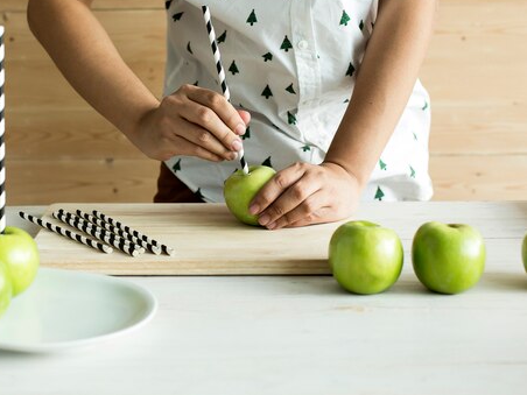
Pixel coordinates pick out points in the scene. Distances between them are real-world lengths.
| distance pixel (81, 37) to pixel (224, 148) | 0.30m |
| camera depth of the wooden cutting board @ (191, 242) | 1.45m |
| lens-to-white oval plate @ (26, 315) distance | 1.23m |
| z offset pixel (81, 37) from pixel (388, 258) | 0.44m |
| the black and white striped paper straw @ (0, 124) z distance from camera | 1.21m |
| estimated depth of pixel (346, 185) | 1.53m |
